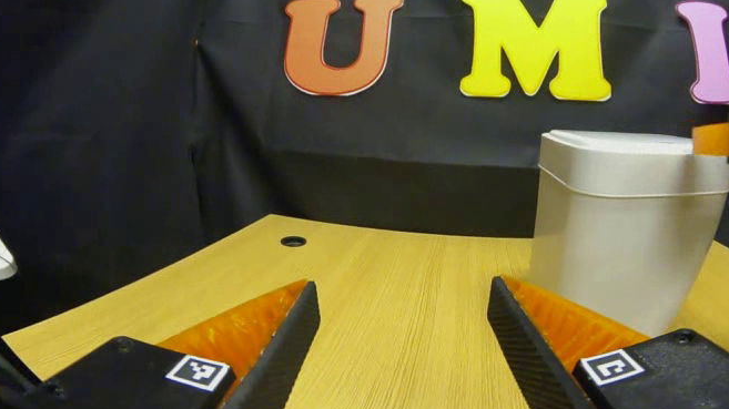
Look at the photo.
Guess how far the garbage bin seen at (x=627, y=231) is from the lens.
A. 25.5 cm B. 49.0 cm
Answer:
A.
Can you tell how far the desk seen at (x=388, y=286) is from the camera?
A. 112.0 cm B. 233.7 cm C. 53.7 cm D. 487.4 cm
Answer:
C.
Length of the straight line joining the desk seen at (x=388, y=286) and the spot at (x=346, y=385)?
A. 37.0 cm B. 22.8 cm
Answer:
B.
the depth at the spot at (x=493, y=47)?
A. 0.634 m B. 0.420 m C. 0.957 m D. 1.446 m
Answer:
A.
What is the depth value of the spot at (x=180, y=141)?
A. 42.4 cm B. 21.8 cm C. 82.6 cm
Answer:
C.
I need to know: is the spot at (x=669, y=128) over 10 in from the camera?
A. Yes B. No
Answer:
A.
